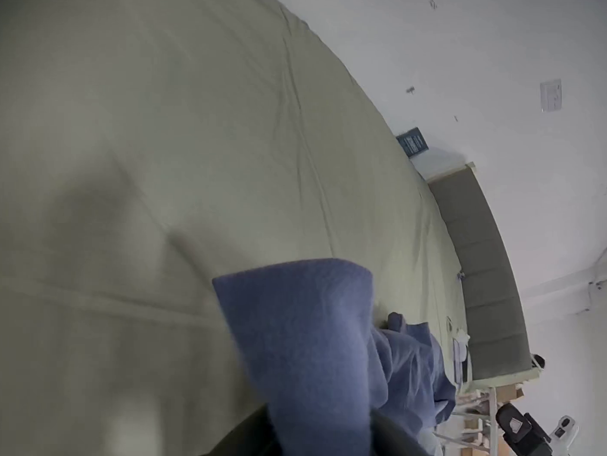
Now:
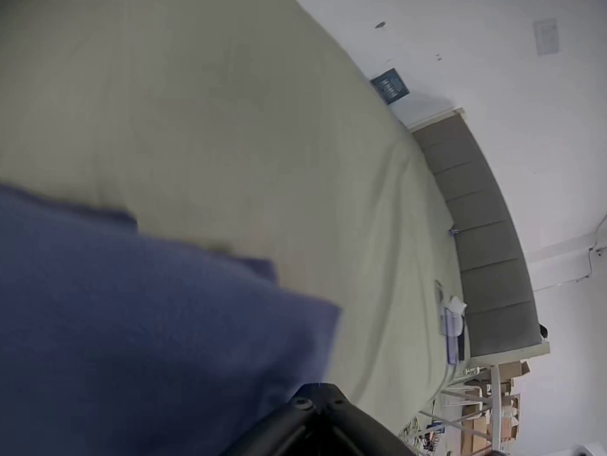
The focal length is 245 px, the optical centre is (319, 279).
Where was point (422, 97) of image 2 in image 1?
[439, 153]
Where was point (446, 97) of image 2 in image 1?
[459, 153]
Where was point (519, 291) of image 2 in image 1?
[514, 325]
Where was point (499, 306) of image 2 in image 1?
[496, 336]
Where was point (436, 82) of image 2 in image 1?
[451, 142]
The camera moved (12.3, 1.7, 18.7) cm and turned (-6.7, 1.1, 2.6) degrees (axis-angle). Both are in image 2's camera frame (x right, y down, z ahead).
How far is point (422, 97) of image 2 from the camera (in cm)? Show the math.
Same point in image 1: (439, 153)
Lens distortion: too large to triangulate
Depth ≈ 94.3 cm
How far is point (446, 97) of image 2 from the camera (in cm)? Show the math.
Same point in image 1: (459, 153)
Lens distortion: too large to triangulate
Depth ≈ 92.2 cm
